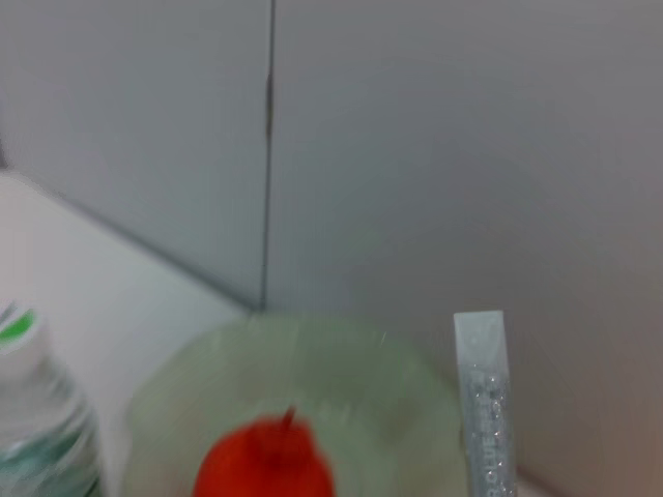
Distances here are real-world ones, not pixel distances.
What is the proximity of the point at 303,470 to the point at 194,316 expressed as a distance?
0.237 m

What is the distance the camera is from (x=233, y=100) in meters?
0.475

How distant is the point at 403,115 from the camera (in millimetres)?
391

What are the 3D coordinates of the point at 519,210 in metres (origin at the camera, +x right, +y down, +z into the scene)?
(0.106, -0.023, 0.371)

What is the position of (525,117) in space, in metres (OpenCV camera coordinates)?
(0.103, -0.073, 0.346)

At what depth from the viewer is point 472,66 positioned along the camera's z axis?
1.157ft

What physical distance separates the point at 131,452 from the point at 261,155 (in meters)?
0.228

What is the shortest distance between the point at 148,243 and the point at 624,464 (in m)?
0.457

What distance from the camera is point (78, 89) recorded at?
1.935 feet

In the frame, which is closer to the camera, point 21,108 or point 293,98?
point 293,98

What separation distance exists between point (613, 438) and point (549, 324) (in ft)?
0.267

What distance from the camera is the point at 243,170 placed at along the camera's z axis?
50.0cm

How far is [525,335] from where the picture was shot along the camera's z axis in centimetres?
40.2

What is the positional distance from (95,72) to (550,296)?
1.418ft

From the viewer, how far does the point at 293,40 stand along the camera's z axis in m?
0.419

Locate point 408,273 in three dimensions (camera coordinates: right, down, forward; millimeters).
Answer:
(49, 17, 440)

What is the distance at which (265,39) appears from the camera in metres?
0.432

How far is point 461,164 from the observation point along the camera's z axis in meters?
0.381

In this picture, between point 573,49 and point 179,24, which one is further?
point 179,24

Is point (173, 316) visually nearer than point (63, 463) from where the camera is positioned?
No

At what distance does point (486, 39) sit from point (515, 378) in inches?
8.55

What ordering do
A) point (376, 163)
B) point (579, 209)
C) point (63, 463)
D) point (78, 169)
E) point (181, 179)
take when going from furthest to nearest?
point (78, 169)
point (181, 179)
point (376, 163)
point (579, 209)
point (63, 463)

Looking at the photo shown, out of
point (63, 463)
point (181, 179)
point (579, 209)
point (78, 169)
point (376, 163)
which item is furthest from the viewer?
point (78, 169)
